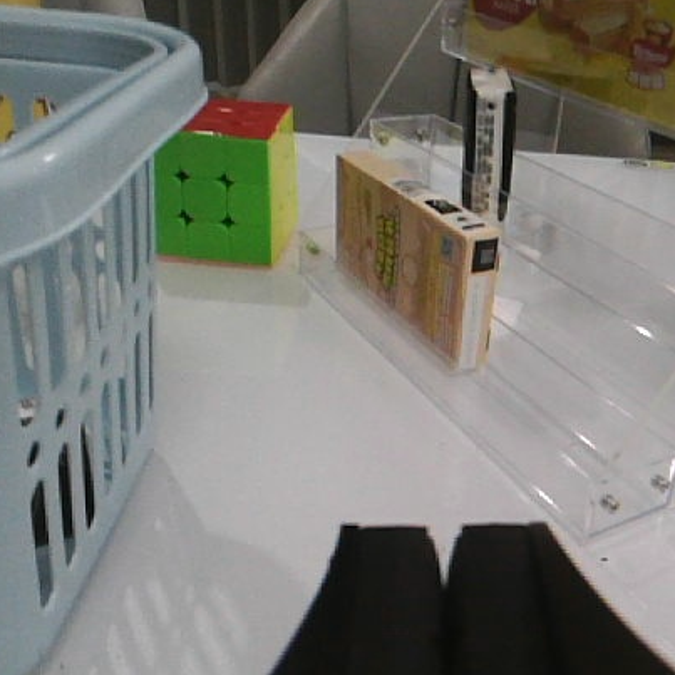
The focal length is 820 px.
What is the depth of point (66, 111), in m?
0.229
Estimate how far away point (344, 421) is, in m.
0.434
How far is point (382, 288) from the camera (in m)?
0.527
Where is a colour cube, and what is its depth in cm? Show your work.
Pixel: (225, 170)
Opposite edges: (226, 99), (226, 262)
Apparent span = 262 - 99 = 163 px
True span ~ 11.7 cm
Depth = focal length * true span / apparent span = 820 * 11.7 / 163 = 58.9 cm
